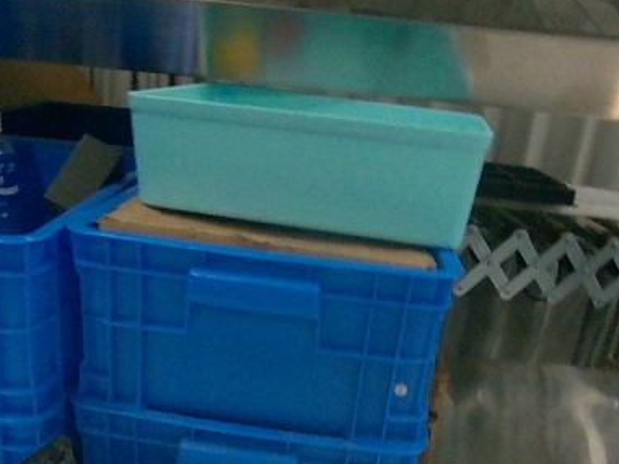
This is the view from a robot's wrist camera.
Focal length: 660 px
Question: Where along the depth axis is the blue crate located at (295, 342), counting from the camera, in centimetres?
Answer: 53.6cm

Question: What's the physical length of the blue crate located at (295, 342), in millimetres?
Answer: 293mm

